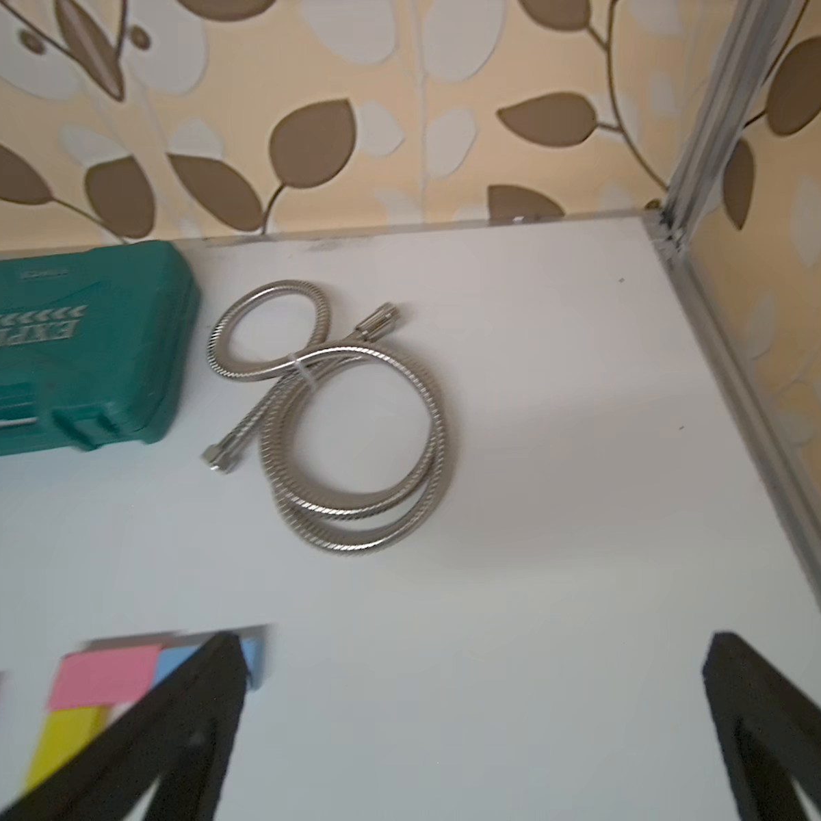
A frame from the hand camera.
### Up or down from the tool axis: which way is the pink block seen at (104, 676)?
down

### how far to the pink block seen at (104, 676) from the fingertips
32.5cm

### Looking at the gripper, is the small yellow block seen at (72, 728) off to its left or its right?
left

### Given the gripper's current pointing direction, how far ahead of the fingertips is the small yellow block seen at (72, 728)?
10.9cm

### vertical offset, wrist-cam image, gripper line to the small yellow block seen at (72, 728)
down 20.9cm

